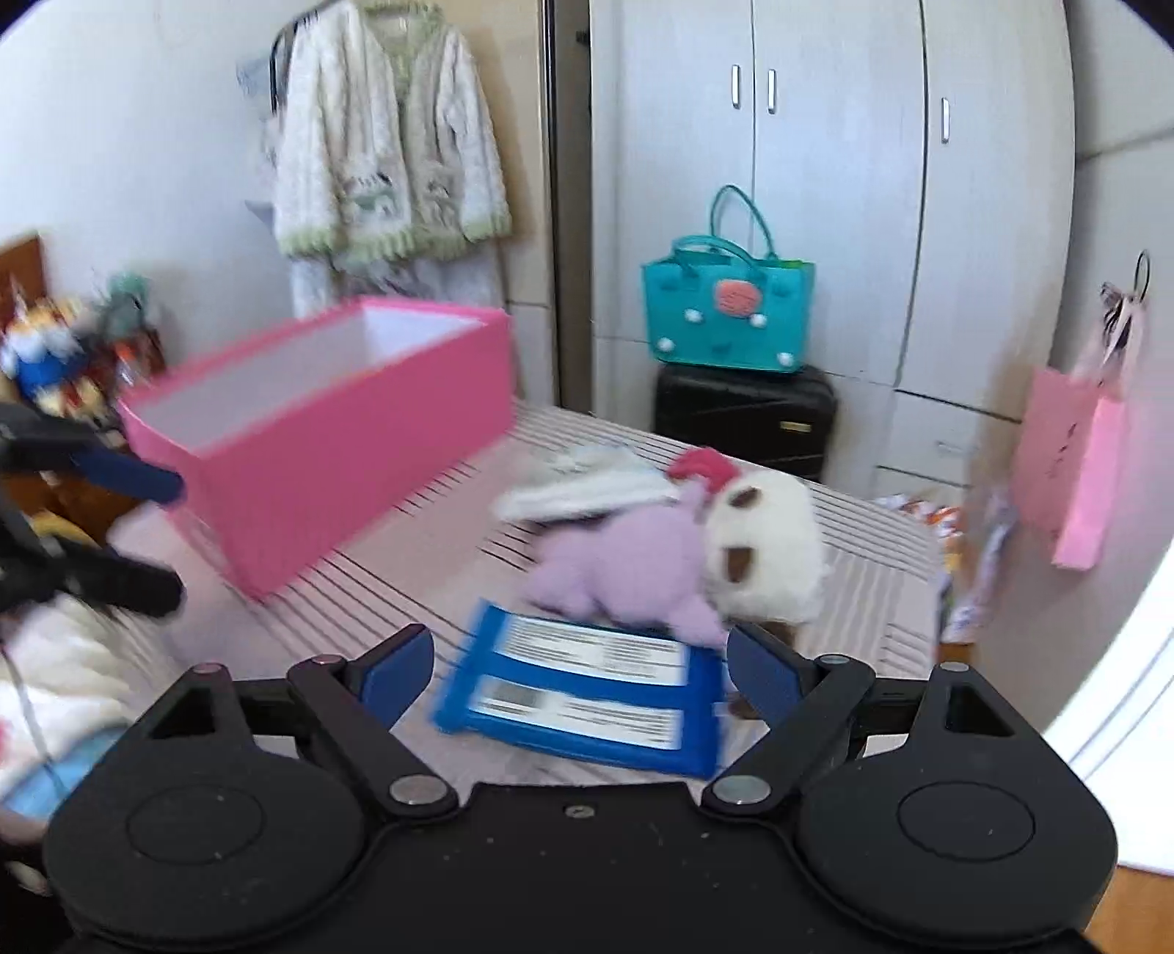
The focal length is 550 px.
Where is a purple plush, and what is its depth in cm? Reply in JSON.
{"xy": [637, 568], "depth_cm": 27.8}
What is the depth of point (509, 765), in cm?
22.1
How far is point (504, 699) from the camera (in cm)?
23.6
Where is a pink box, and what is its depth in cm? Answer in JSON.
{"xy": [295, 435], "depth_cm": 29.2}
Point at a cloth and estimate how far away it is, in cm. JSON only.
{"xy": [389, 164], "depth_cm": 92.4}
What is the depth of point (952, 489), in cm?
104.2
